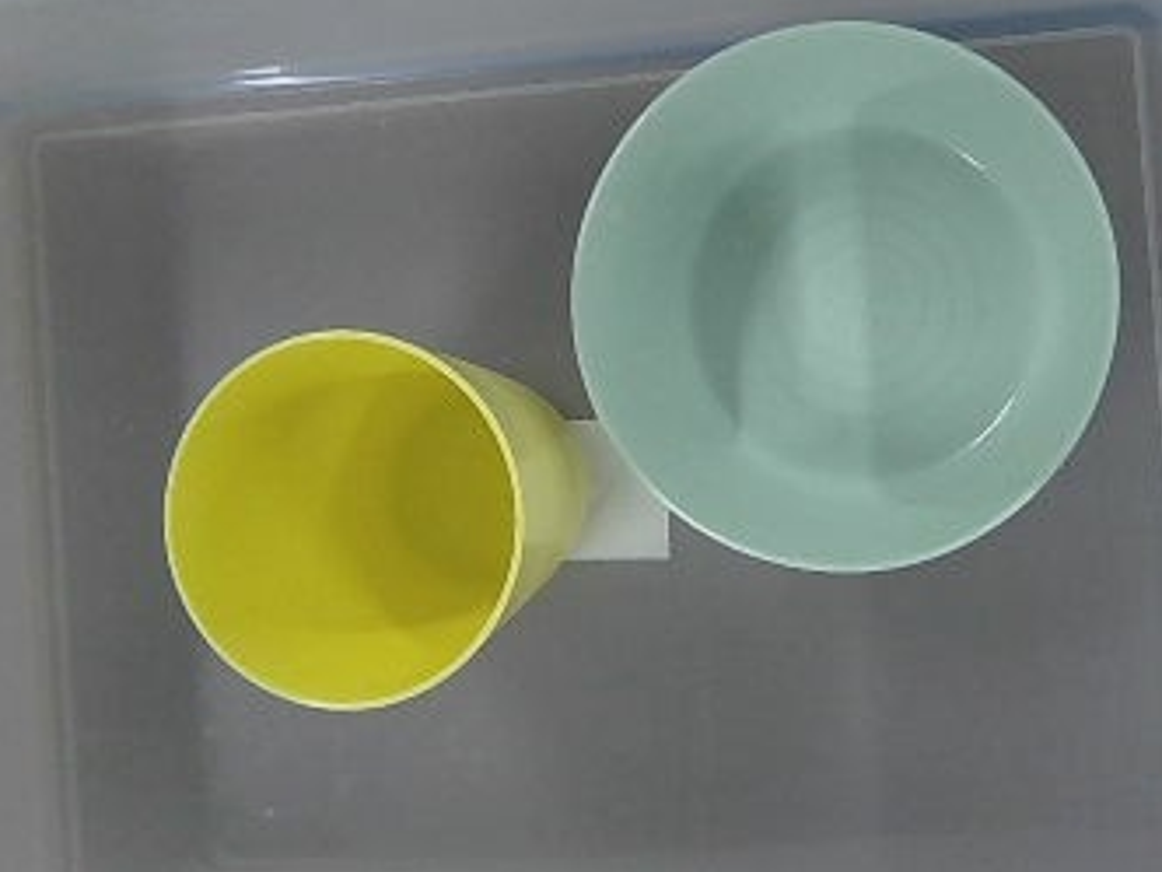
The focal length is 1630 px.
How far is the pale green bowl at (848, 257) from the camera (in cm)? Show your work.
Real span ≈ 12.1 cm
Edges: (847, 22), (847, 569)
Apparent span = 569 − 22 = 547 px
Distance from the camera = focal length × real span ÷ apparent span = 1630 × 12.1 ÷ 547 = 36.1 cm
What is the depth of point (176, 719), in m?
0.42
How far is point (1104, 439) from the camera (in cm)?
39.0
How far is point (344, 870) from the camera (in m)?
0.41
